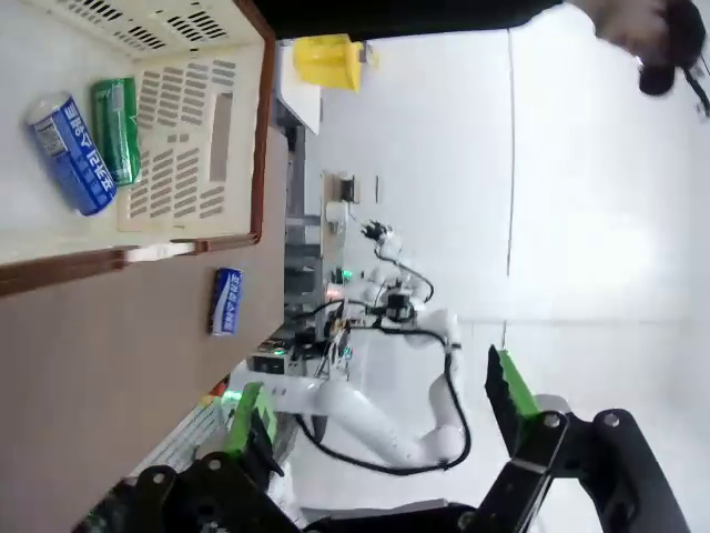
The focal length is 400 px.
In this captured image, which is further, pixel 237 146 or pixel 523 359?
pixel 523 359

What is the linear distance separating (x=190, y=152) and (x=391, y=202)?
13.652ft

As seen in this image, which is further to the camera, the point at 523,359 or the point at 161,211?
the point at 523,359

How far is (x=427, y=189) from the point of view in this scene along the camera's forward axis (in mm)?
4415

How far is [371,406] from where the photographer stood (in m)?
1.045

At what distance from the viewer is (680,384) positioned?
413.0 cm

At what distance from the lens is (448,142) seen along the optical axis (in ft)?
13.955

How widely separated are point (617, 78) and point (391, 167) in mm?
3029

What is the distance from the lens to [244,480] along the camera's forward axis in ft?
0.290

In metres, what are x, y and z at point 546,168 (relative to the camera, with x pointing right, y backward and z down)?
(2.162, -4.145, -1.198)

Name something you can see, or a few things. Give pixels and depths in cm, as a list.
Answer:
- blue can [72, 152]: 30.4 cm
- green can [114, 129]: 37.4 cm

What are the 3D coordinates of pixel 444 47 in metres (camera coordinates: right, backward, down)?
(0.983, -3.962, -2.534)

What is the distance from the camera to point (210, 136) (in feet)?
1.416

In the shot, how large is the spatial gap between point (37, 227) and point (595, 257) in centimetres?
510.8

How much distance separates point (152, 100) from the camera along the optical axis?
433 millimetres

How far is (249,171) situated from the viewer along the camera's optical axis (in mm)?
431

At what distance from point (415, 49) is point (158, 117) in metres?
4.363
